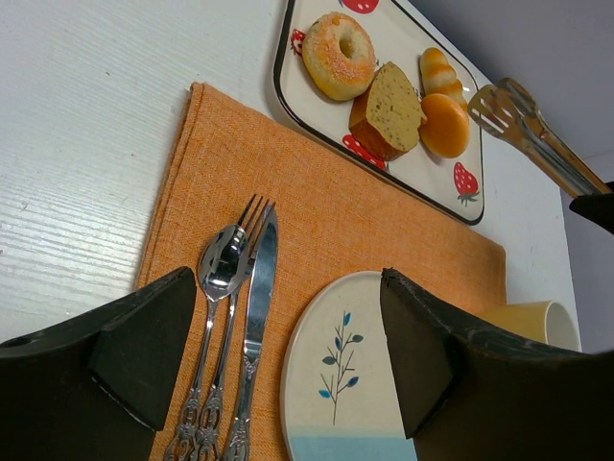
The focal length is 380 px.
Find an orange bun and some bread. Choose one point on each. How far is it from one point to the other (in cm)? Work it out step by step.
Orange bun: pixel (444, 132), depth: about 46.0 cm
Bread: pixel (387, 115), depth: about 41.4 cm
Offset in the image plane: about 8.2 cm
Depth offset = 46.0 - 41.4 = 4.6 cm
Straight-line distance = sqrt(offset in the image plane^2 + depth offset^2) = sqrt(8.2^2 + 4.6^2) = 9.4 cm
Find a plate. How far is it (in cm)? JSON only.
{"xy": [340, 405], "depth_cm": 31.1}
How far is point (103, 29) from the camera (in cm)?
26.9
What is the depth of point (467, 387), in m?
0.073
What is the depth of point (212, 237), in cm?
27.2
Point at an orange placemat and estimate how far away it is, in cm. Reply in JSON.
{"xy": [346, 223], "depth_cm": 36.3}
